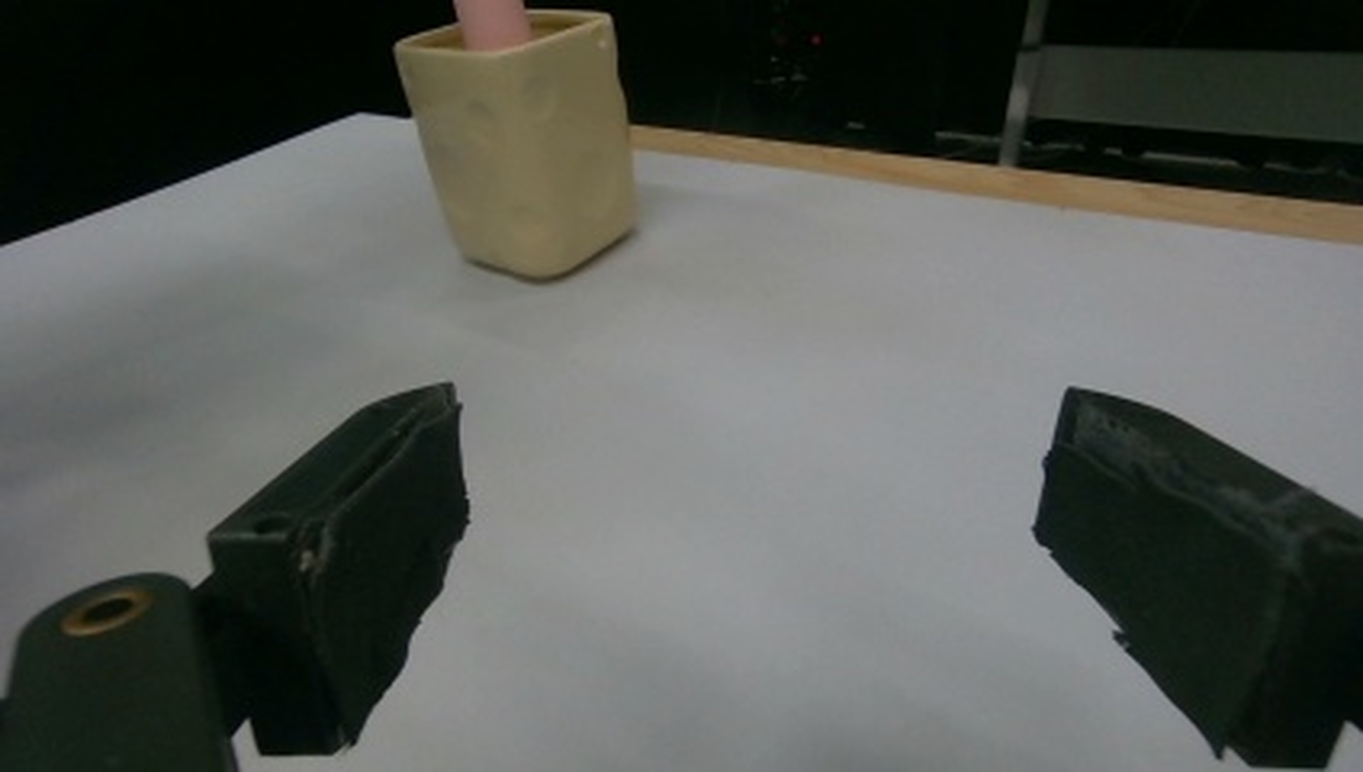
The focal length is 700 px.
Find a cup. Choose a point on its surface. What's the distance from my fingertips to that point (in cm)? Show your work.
Where the fingertips would meet: at (736, 425), depth ~ 11.2 cm
Cup: at (525, 136), depth ~ 30.9 cm
Forward = object depth - fingertip depth = 30.9 - 11.2 = 19.7 cm
Right of the fingertips ~ -7.8 cm
Down from the fingertips ~ -11.6 cm
Total distance = sqrt(forward**2 + right**2 + down**2) = sqrt(19.7**2 + (-7.8)**2 + (-11.6)**2) = 24.2 cm
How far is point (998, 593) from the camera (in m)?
0.192
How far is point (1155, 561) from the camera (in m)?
0.072
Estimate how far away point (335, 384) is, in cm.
30.3
